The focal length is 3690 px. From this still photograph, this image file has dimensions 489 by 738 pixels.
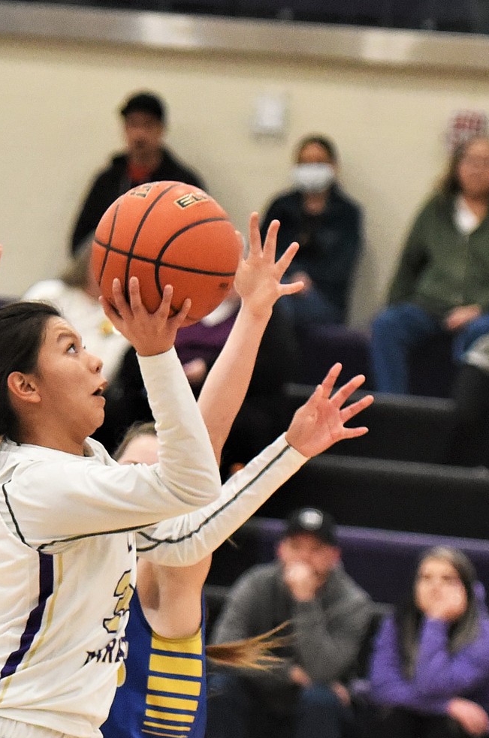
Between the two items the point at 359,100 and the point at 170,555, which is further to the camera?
the point at 359,100

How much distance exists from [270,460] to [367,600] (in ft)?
21.6

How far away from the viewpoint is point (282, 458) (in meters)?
6.52

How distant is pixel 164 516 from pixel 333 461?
31.8 ft

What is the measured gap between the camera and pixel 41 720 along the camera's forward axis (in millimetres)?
6191

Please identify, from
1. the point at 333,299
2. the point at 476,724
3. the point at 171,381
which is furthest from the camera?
the point at 333,299

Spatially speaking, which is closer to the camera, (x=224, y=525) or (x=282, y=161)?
(x=224, y=525)

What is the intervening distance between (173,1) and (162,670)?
36.4 feet

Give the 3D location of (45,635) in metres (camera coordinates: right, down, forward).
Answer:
(-0.33, 0.45, 6.18)

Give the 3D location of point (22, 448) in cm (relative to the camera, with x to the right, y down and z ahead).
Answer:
(-38, 14, 630)

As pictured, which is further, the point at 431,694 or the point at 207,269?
the point at 431,694

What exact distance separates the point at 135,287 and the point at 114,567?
0.77m

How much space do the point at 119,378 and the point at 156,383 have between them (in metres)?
8.31

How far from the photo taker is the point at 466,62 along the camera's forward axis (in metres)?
17.4

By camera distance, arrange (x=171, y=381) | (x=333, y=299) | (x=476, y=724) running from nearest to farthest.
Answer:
(x=171, y=381) → (x=476, y=724) → (x=333, y=299)

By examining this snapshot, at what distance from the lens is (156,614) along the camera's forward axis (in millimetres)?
7072

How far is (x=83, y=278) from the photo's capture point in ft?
48.3

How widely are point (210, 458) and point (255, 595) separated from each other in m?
7.19

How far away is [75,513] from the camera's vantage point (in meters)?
5.93

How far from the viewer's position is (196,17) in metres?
17.8

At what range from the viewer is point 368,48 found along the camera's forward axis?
17564mm

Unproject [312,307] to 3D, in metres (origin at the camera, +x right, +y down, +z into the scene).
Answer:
(0.31, -0.28, 16.67)

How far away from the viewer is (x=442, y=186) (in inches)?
660
